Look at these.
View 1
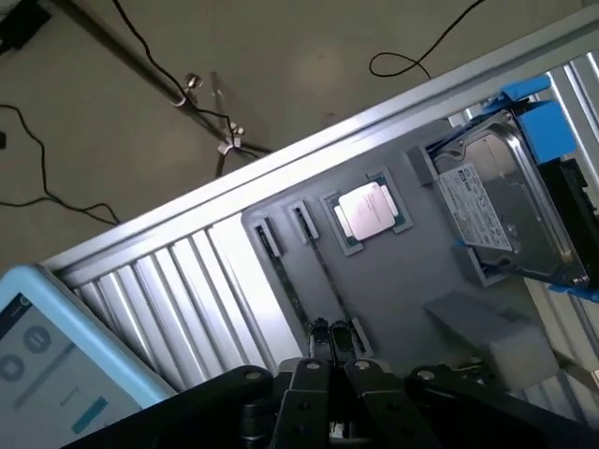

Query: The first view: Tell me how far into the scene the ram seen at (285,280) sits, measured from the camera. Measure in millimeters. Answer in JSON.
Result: {"answer_mm": 325}
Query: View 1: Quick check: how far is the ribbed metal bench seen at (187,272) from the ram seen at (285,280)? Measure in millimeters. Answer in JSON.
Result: {"answer_mm": 98}
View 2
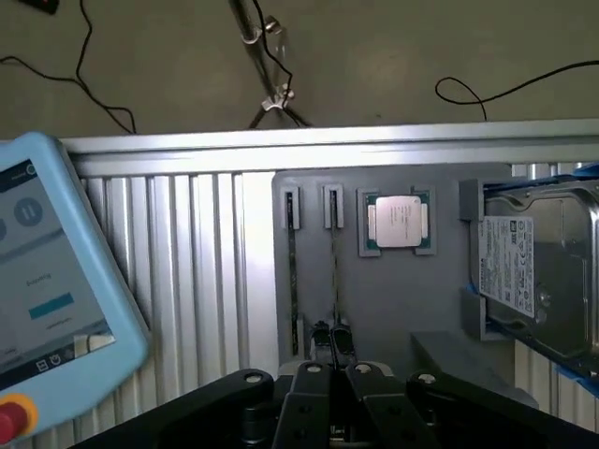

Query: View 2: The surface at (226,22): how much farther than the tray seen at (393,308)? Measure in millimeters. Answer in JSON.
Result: {"answer_mm": 876}
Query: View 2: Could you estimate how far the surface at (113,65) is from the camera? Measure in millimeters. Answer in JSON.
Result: {"answer_mm": 1204}
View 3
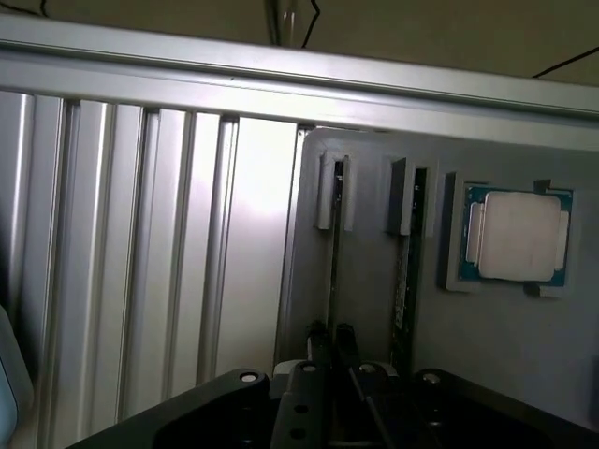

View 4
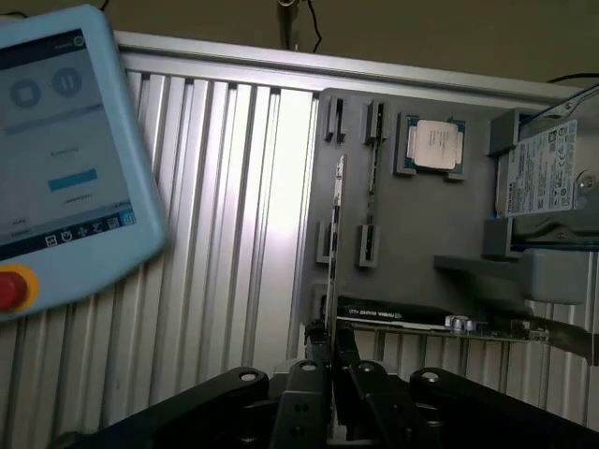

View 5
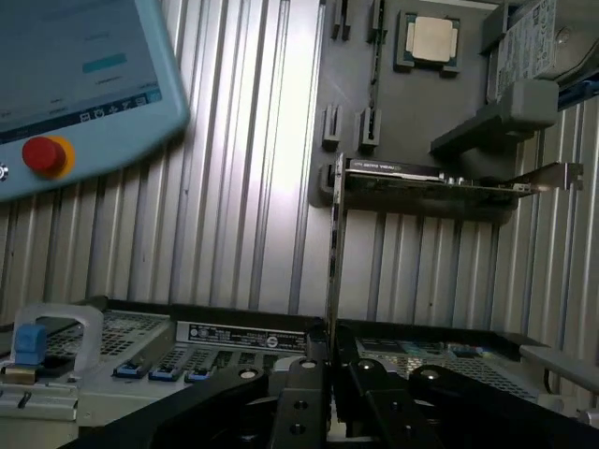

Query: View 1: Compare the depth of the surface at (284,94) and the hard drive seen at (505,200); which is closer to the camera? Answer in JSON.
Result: {"answer": "hard drive seen at (505,200)"}
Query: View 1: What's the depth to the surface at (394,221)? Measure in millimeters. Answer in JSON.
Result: {"answer_mm": 312}
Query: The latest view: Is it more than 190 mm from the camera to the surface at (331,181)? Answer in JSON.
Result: {"answer": true}
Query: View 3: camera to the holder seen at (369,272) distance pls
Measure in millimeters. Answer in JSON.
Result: {"answer_mm": 176}
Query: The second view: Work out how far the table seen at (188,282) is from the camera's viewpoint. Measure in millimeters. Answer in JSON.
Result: {"answer_mm": 338}
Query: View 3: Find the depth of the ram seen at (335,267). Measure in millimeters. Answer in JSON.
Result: {"answer_mm": 174}
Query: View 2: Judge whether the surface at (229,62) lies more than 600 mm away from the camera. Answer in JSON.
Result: {"answer": true}
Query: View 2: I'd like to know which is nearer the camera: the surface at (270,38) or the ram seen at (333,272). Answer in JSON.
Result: {"answer": "ram seen at (333,272)"}
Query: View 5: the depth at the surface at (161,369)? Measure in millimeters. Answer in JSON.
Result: {"answer_mm": 217}
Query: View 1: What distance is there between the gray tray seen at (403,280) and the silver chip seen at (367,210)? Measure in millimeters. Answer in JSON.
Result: {"answer_mm": 71}
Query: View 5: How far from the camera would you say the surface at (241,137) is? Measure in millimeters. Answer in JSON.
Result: {"answer_mm": 363}
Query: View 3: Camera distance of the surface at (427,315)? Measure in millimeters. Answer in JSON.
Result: {"answer_mm": 177}
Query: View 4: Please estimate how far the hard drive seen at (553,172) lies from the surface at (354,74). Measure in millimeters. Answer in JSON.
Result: {"answer_mm": 186}
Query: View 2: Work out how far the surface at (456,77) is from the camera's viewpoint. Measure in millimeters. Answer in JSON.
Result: {"answer_mm": 1183}
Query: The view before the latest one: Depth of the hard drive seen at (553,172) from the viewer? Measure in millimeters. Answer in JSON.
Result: {"answer_mm": 250}
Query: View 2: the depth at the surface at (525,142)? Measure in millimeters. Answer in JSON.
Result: {"answer_mm": 323}
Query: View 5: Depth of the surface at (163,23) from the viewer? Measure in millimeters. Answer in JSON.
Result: {"answer_mm": 324}
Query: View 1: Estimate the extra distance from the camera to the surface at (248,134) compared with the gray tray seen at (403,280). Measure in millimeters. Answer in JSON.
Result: {"answer_mm": 900}
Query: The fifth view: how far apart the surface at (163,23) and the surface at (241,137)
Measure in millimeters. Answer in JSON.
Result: {"answer_mm": 119}
